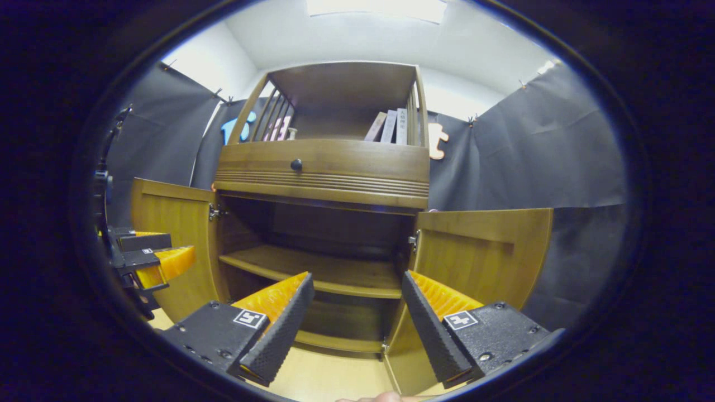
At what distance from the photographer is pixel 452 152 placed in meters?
0.984

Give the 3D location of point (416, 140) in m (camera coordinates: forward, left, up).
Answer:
(0.472, -0.171, 0.215)

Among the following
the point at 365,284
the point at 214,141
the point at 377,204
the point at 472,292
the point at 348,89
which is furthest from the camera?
the point at 214,141

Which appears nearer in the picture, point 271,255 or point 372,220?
point 271,255

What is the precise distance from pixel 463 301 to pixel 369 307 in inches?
29.10

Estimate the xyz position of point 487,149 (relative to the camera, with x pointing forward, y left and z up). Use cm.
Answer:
(83.1, -79.1, 38.8)

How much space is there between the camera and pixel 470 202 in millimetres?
945

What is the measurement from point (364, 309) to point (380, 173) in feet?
2.154

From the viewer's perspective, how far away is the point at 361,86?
1.974 ft

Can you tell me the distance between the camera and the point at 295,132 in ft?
2.443

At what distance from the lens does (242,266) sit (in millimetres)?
383

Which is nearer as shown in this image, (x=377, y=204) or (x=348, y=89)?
(x=377, y=204)

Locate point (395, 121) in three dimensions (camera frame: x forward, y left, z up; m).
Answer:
(0.630, -0.146, 0.376)

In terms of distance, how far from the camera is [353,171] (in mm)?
362

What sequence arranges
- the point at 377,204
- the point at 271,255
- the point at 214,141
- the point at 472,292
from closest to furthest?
the point at 472,292 < the point at 377,204 < the point at 271,255 < the point at 214,141

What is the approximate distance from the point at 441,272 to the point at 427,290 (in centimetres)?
16.4

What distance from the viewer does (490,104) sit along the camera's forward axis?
111.3 centimetres

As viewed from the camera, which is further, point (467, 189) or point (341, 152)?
point (467, 189)

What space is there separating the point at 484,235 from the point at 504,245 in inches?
1.32

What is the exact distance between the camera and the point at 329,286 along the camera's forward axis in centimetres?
37.4

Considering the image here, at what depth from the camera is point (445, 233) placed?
24.7cm

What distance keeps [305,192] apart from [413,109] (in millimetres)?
497

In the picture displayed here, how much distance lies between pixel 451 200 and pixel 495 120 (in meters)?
0.659
